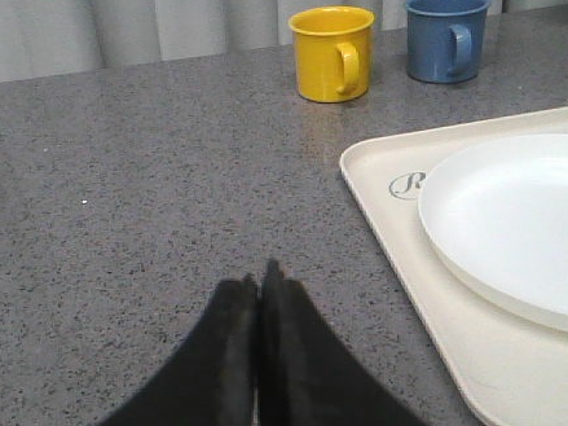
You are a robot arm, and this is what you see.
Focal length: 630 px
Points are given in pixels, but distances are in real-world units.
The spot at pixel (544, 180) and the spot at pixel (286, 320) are sixteen inches apart.
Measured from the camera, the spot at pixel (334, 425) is three inches away.
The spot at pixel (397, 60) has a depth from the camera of twenty-six inches.
